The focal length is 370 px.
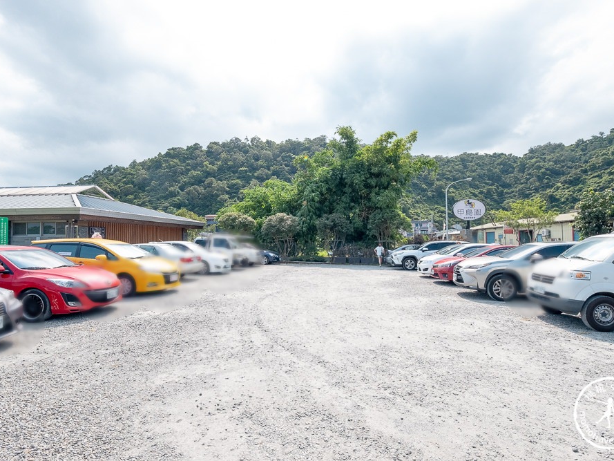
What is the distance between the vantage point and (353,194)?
2915 centimetres

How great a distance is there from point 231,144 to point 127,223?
42.8 m

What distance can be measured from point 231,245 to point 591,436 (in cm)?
1520

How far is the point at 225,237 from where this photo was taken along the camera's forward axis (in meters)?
17.4

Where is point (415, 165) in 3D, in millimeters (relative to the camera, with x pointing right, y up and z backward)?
(8890, 5334, -30187)

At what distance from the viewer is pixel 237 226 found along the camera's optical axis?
88.8 ft

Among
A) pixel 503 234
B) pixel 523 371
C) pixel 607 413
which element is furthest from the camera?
pixel 503 234

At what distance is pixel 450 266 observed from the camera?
40.6 feet

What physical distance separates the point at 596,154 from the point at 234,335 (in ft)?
183

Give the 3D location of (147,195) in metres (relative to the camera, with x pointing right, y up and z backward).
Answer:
(-18.78, 4.17, -43.90)

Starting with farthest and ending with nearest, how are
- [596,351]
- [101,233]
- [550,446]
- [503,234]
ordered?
1. [503,234]
2. [101,233]
3. [596,351]
4. [550,446]

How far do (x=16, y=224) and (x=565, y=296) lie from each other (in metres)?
22.1

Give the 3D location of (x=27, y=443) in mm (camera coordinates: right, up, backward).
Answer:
(-2134, -1626, -2867)

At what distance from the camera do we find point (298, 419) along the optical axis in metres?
3.22

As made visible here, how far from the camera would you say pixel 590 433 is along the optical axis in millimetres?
2980

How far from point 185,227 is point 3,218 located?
993 cm

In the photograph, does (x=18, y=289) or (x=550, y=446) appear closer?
(x=550, y=446)

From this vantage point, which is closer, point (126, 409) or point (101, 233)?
point (126, 409)

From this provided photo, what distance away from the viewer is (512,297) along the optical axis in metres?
9.25

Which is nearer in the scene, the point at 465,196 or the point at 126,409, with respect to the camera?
the point at 126,409

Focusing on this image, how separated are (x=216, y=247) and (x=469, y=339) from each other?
1154 centimetres

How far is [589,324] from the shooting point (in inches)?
246

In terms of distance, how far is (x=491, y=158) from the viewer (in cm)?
5645
